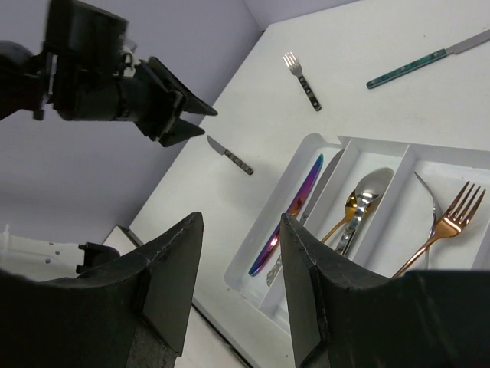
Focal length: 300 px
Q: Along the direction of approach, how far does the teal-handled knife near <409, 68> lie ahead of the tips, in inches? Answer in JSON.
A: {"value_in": 13.8}
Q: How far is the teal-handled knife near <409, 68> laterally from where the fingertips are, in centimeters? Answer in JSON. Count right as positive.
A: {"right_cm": 24.6}
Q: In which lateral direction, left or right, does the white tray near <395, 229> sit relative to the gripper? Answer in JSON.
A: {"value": "right"}
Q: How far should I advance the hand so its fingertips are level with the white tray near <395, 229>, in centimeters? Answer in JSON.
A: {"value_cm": 10.2}
